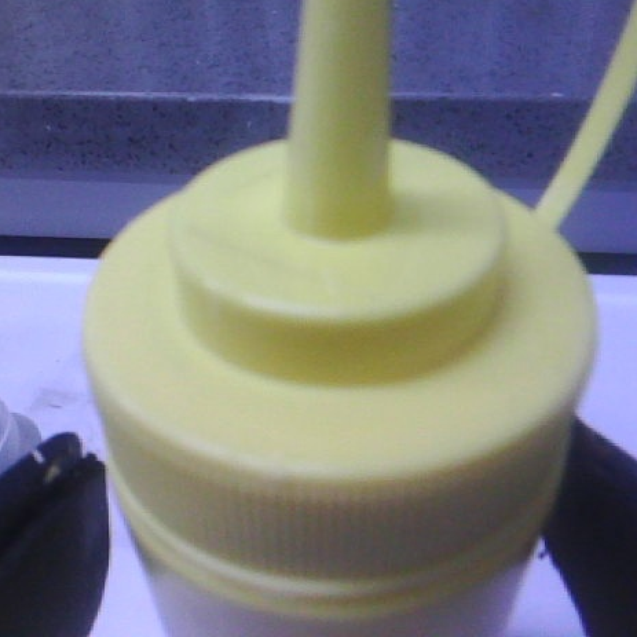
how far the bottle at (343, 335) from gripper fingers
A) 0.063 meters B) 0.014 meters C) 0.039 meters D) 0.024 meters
A)
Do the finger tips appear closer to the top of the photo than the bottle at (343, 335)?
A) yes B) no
B)
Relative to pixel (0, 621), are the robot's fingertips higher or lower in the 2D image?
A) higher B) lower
A)
